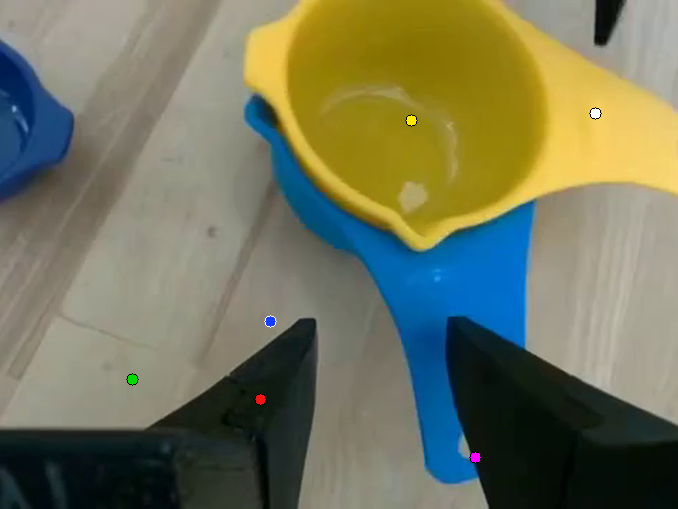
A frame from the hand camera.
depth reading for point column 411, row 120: 16 cm
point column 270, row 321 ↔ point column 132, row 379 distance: 4 cm
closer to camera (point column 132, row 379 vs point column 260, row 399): point column 260, row 399
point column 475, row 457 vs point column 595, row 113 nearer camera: point column 475, row 457
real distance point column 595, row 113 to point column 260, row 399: 12 cm
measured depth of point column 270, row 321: 15 cm
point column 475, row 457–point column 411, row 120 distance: 11 cm
